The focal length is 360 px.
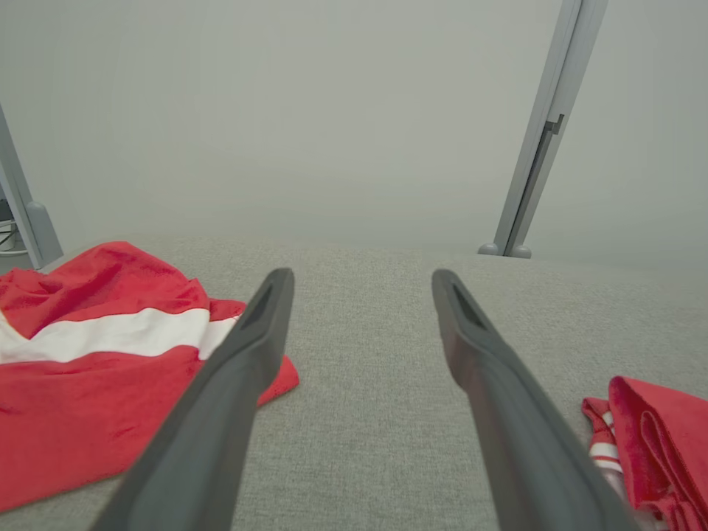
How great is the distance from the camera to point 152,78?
0.623m

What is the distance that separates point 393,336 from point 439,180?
45.6cm

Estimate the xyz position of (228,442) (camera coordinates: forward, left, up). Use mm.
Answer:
(65, 22, -31)

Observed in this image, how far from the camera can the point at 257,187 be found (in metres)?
0.714

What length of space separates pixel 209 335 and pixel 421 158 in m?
0.508

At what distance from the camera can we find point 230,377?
71mm

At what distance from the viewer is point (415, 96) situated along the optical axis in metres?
0.597

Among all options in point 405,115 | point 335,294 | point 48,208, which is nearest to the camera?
point 335,294

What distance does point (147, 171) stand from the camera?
0.716 meters

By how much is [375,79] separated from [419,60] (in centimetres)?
7.8

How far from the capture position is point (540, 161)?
0.641m

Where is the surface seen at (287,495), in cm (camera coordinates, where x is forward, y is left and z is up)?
(19.3, 3.5, -12.2)

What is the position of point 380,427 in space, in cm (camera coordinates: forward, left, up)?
(22.6, -1.7, -10.1)

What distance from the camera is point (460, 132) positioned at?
2.037 feet

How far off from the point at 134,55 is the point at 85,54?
0.293 feet

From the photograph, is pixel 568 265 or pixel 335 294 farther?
pixel 568 265

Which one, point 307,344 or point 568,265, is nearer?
point 307,344

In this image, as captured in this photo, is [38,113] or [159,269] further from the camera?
[38,113]

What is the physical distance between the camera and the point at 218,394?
6.8 centimetres

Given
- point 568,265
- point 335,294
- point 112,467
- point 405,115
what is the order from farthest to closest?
1. point 405,115
2. point 568,265
3. point 335,294
4. point 112,467

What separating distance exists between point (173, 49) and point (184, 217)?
31.6cm

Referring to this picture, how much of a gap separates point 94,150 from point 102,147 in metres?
0.022

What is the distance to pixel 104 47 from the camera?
60.2 centimetres
